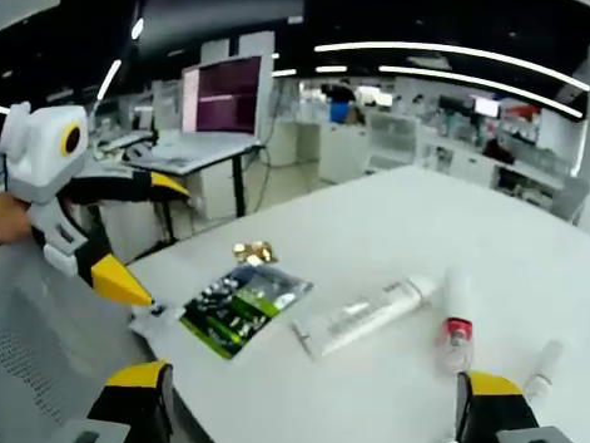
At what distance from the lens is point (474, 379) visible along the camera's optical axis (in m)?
0.07

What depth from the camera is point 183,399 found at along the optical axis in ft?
0.65

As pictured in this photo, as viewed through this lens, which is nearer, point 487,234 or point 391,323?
point 391,323

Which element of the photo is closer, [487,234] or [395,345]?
[395,345]

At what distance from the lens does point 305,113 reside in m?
3.34

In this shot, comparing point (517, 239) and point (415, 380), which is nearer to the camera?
point (415, 380)

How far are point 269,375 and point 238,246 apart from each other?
0.26 meters

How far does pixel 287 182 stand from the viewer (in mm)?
3308

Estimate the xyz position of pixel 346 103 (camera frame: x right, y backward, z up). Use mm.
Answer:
(607, -2992, 1457)

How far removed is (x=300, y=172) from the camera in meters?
3.73

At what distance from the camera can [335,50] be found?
4239mm

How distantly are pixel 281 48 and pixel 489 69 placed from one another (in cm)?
387.9

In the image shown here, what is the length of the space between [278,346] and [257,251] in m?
0.20

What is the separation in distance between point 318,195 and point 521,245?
54.4cm

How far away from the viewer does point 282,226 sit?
52.8cm

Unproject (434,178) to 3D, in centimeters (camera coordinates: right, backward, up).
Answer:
(53.0, -91.6, 17.6)

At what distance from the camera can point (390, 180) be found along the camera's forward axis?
859 millimetres

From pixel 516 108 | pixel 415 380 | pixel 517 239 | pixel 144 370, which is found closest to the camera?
pixel 144 370

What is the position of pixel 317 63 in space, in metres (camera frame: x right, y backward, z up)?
(0.386, -4.420, 3.035)

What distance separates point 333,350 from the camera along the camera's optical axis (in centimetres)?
25.5

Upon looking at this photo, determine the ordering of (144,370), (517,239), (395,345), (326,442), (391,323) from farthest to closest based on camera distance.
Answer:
(517,239) → (391,323) → (395,345) → (326,442) → (144,370)

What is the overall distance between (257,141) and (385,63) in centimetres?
462.2

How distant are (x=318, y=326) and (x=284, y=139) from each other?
3.70 m
